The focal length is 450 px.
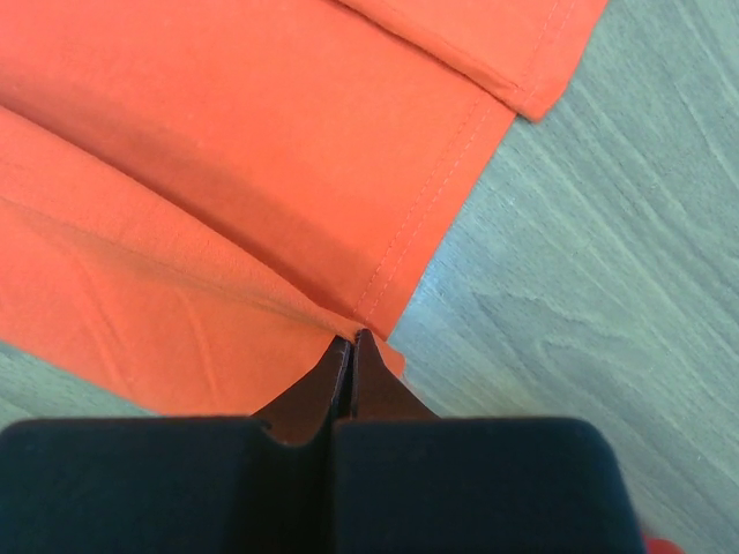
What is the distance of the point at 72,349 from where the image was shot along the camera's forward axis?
16.5 cm

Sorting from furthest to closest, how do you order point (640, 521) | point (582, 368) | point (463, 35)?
point (640, 521)
point (582, 368)
point (463, 35)

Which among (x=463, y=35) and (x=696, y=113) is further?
(x=696, y=113)

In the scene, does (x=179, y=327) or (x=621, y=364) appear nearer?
(x=179, y=327)

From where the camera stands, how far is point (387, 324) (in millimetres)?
186

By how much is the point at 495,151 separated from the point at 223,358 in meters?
0.134

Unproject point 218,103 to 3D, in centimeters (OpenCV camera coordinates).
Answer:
(-5.4, -6.2, 15.8)

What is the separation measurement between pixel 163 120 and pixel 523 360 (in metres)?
0.174

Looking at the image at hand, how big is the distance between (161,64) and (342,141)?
0.217 feet

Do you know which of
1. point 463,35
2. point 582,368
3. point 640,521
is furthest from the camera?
point 640,521

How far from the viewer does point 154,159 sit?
0.516 ft

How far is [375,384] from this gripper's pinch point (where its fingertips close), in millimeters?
53

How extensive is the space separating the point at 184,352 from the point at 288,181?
0.248 ft

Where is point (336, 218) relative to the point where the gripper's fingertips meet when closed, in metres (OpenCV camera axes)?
(-0.008, -0.043, 0.024)

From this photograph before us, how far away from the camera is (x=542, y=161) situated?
0.183 metres

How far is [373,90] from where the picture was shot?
166 mm

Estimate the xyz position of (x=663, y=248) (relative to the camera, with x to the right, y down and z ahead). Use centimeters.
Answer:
(13.1, -1.4, 20.2)

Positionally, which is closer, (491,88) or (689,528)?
(491,88)

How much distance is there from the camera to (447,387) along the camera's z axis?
199 mm

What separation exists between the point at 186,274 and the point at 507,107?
0.136 m

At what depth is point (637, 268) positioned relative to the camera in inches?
7.97

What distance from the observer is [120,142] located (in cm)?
15.4

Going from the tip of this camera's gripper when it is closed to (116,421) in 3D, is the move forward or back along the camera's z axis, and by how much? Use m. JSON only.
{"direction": "back", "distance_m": 0.115}

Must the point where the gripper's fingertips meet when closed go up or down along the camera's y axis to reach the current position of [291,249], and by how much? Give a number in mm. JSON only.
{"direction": "up", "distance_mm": 31}

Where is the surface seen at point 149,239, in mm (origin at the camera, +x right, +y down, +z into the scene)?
(-76, -14, 154)

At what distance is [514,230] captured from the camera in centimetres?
18.8
